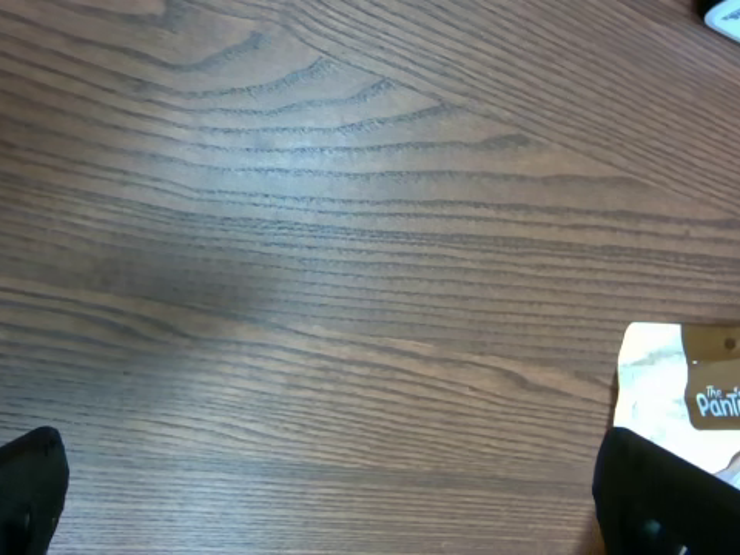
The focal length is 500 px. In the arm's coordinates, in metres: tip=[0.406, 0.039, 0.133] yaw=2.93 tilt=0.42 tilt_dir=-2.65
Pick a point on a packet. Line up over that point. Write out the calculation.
Packet: at (713, 378)
Going straight down, the gripper lands at: (220, 295)
Gap right in the picture ≈ 0.310 m
Gap up in the picture ≈ -0.069 m
Picture right, in the arm's axes = (cos(yaw), sin(yaw)) = (cos(2.93), sin(2.93)) = (-0.978, 0.210)
Picture up, in the arm's axes = (-sin(yaw), cos(yaw)) = (-0.210, -0.978)
Move = gap right · picture right + gap up · picture up = 0.310 · (-0.978, 0.210) + (-0.069) · (-0.210, -0.978) = (-0.289, 0.133) m
Goal = tip + move = (0.406, 0.039) + (-0.289, 0.133) = (0.117, 0.172) m
Distance to move = √((-0.289)² + 0.133²) = 0.318 m
Lined up before the move (within 0.02 m)? 0.318 ≥ 0.02, so no
